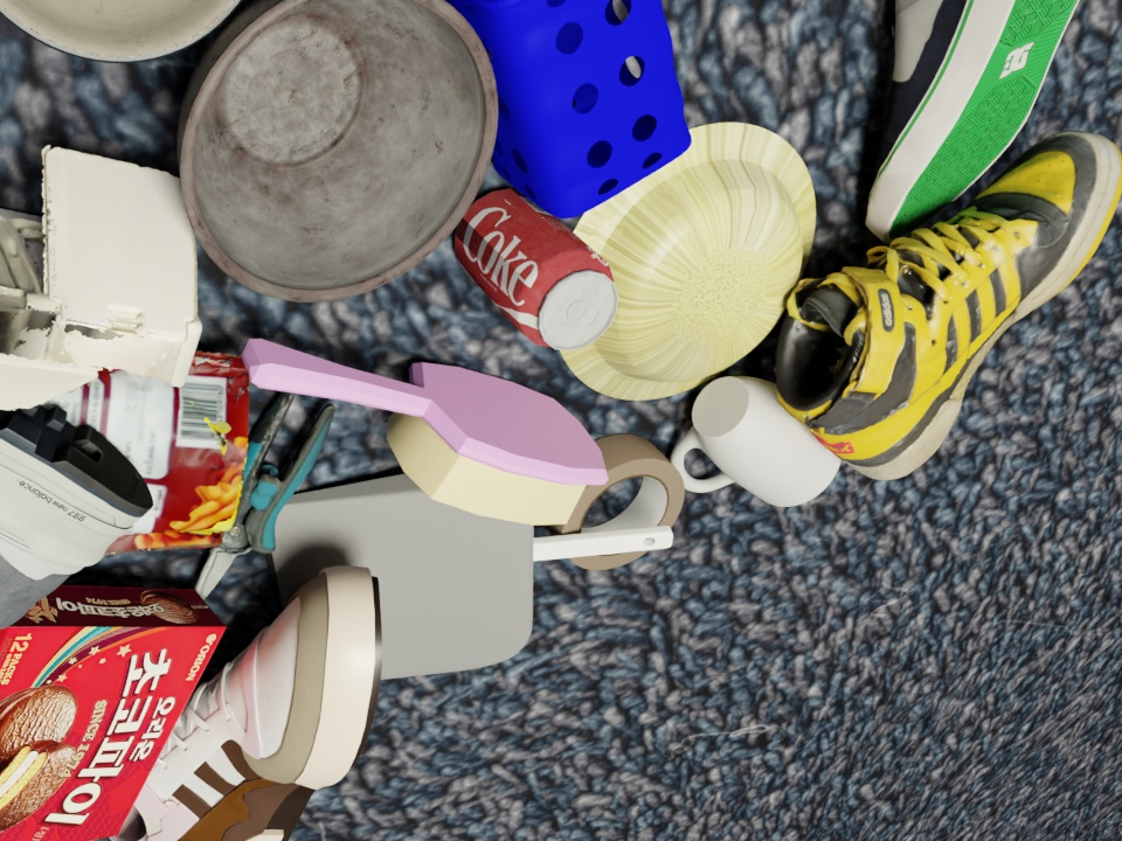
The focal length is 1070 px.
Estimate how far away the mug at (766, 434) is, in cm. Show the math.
Edge pixels: (671, 461), (841, 461)
Actual size: about 11.4 cm
Size in pixels = 841 - 671 = 170 px
Distance = focal length * actual size / size in pixels = 1070 * 11.4 / 170 = 71.8 cm
